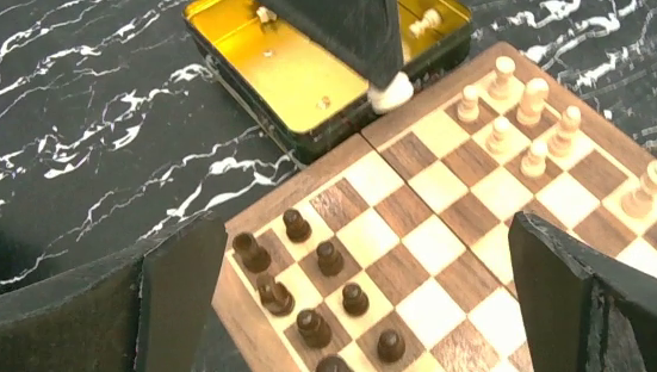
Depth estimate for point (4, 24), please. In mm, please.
524
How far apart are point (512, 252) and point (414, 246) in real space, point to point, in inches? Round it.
7
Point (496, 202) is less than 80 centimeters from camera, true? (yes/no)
yes
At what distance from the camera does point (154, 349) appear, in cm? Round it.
11
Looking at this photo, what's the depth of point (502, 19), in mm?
437
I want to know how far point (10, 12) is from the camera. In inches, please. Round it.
21
